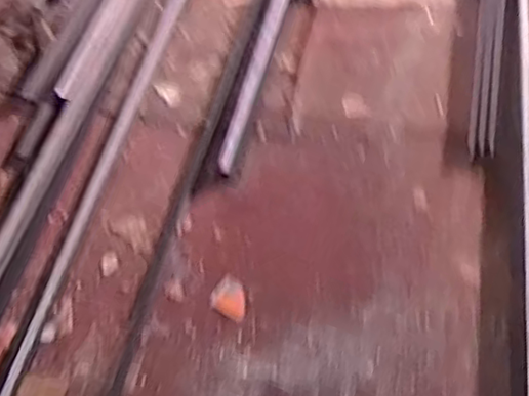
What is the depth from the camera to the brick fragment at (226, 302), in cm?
179.8
